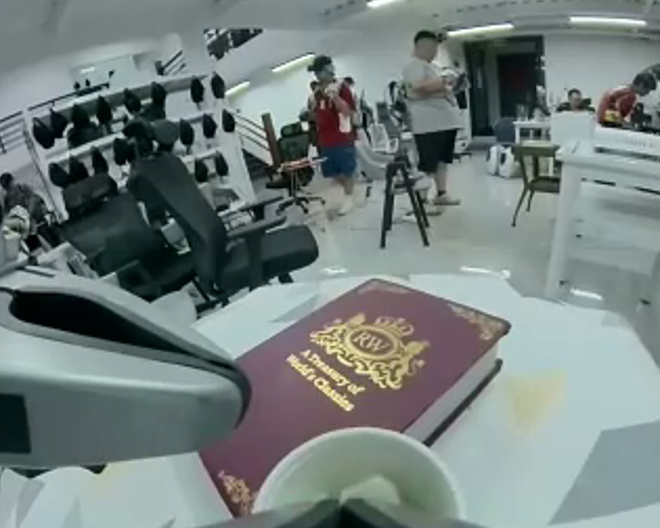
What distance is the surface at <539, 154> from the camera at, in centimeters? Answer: 212.5 centimeters.
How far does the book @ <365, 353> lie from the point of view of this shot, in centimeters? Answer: 21.3 centimeters.
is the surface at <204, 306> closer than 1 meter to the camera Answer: No.
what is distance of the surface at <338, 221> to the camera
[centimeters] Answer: 337.5 centimeters.
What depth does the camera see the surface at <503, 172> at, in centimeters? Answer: 422.7 centimeters.
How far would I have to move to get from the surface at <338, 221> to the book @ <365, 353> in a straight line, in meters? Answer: 3.205 meters.
